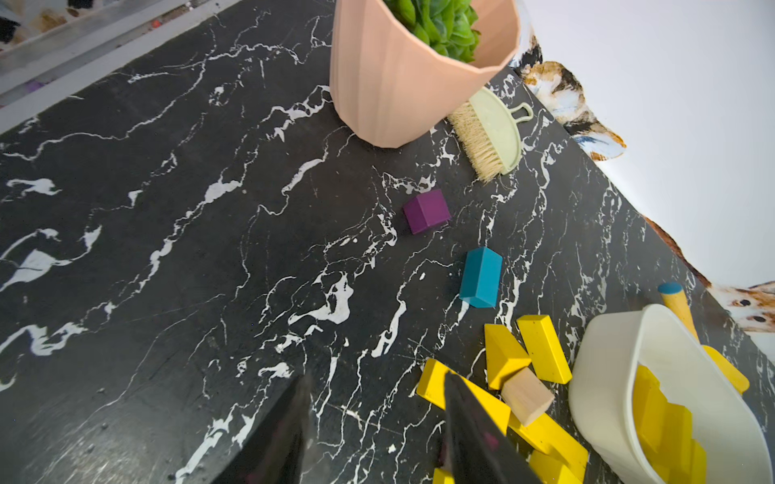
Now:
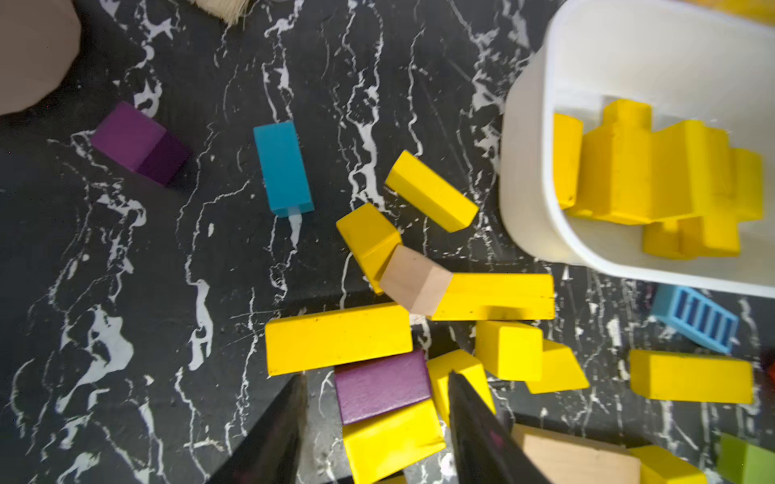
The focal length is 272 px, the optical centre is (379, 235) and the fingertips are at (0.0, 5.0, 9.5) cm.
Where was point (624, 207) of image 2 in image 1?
[647, 434]
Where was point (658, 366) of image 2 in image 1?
out of view
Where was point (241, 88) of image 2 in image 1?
[470, 213]
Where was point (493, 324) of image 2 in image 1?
[554, 460]
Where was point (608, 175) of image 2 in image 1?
[642, 409]
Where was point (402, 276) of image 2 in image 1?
[531, 391]
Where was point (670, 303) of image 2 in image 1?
out of view
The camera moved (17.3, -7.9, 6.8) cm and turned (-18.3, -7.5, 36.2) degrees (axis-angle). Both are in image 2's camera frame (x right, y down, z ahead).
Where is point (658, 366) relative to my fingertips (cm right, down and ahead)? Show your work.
In image 1: out of view, so can't triangulate
Depth by eye ≈ 19.4 cm
Right of the camera ≈ 20.0 cm
Down from the camera ≈ 8.8 cm
From the fingertips = (right, down, depth) − fingertips = (20.0, 8.8, 19.4) − (0.0, 5.0, 9.5) = (20.0, 3.8, 9.9) cm
Between the fingers? no
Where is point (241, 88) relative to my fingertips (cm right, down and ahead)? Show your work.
In image 1: (470, 213)
Lens distortion: small
Corrected for the turn = (470, 213) rotated by (18.3, 7.5, -36.2) degrees = (457, 49)
Parallax in x = 457 − 241 = 216 px
Pixels from centre = 457 − 379 = 78 px
Depth = (focal length × move right − pixels from centre × move ahead) ÷ parallax = (272 × 17.3 − 78 × 6.8) ÷ 216 = (4705.6 − 530.4) ÷ 216 = 4175.2 ÷ 216 = 19.3 cm
Right of the camera ≈ -9.8 cm
Down from the camera ≈ -9.8 cm
From the fingertips = (right, down, depth) − fingertips = (-9.8, -9.8, 19.3) − (0.0, 5.0, 9.5) = (-9.8, -14.8, 9.8) cm
Between the fingers? no
